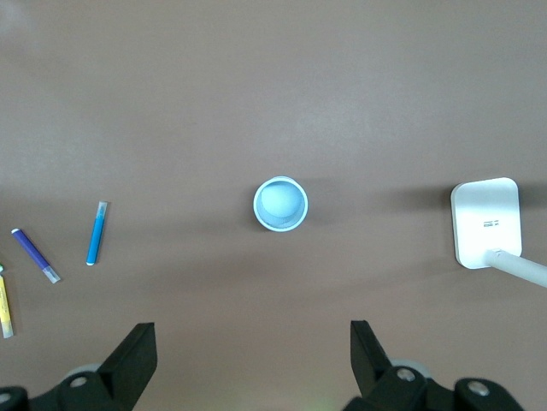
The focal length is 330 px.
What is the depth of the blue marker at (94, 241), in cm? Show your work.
Real size ≈ 13.2 cm
Endpoints: (90, 265), (103, 201)
Apparent size = sqrt((103 - 90)^2 + (265 - 201)^2) = 65 px
Depth = focal length * real size / apparent size = 330 * 13.2 / 65 = 67.0 cm
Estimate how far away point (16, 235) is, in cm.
65.2
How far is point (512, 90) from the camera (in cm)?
60.6
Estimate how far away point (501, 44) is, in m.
0.60
